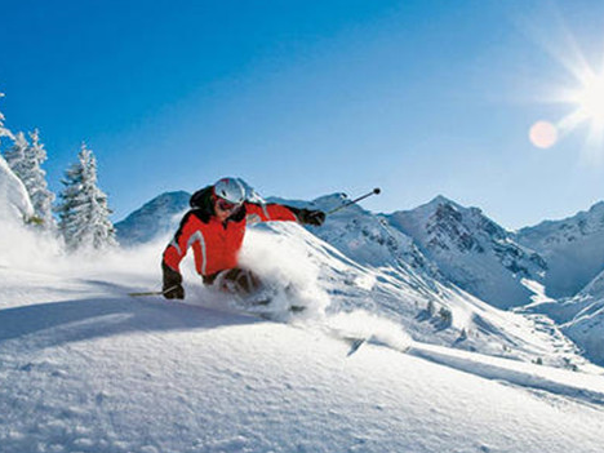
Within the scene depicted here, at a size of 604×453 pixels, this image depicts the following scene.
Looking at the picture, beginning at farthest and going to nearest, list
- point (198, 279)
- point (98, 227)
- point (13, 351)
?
1. point (98, 227)
2. point (198, 279)
3. point (13, 351)

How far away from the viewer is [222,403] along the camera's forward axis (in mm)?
2732

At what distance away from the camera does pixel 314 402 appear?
2964 mm

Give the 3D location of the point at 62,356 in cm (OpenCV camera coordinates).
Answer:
(-176, 96, 301)

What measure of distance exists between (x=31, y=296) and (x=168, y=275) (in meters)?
1.86

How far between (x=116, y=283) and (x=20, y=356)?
4.74m

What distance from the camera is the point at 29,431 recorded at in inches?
86.6

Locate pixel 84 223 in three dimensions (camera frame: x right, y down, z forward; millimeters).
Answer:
(-13897, -156, 26299)

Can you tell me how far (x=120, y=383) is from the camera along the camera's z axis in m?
2.77

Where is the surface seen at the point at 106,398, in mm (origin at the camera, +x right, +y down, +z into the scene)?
(-1229, 1078, 2594)

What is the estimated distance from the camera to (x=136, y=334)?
3697mm

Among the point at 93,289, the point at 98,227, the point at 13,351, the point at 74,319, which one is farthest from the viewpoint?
the point at 98,227

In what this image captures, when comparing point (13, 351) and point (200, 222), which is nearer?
point (13, 351)

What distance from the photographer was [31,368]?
279cm

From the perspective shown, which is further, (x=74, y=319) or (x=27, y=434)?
(x=74, y=319)

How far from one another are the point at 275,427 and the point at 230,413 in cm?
30

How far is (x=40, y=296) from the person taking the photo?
181 inches

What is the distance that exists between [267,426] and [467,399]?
1.76 m

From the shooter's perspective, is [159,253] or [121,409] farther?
[159,253]

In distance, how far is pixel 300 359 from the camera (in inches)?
147

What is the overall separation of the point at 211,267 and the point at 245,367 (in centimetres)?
364

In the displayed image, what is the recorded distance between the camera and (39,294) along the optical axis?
4.66m

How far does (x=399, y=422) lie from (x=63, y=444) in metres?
2.00
